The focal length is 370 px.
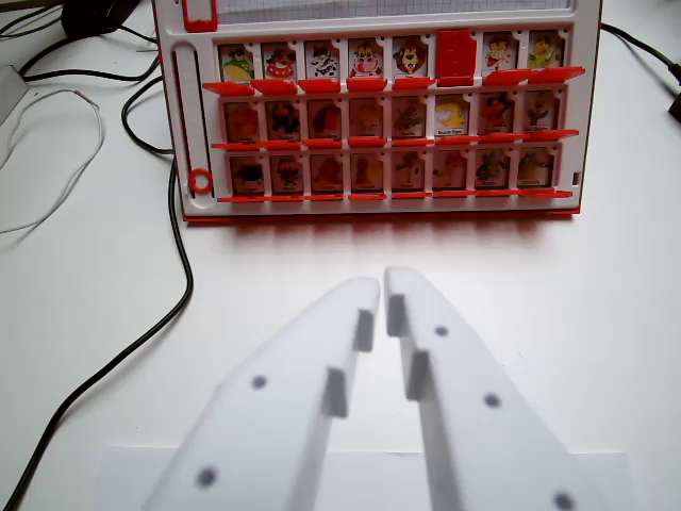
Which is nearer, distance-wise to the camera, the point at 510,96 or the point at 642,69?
the point at 510,96

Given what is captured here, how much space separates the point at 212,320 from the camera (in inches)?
9.84

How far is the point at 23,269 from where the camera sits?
0.919 ft

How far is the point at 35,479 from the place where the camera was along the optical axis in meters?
0.200

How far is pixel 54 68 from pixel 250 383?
1.796 feet

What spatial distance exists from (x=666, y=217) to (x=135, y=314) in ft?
1.297

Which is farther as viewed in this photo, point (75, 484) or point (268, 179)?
point (268, 179)

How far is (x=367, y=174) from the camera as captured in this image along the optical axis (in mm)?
282

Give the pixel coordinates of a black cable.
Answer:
(171,316)

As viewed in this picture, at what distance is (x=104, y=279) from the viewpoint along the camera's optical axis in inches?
10.74

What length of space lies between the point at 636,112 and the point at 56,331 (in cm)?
51.4

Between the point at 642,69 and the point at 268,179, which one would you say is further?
the point at 642,69

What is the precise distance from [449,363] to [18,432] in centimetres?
27.4

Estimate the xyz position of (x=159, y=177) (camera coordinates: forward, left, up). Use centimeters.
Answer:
(33.0, 16.5, 6.1)

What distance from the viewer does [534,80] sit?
25.0 centimetres

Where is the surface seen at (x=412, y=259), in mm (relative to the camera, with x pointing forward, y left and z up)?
(271, -50, -11)

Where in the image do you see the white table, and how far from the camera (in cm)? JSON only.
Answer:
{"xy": [596, 319], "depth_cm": 23.7}

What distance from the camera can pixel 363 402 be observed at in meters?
0.215

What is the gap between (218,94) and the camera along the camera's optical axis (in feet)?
0.877
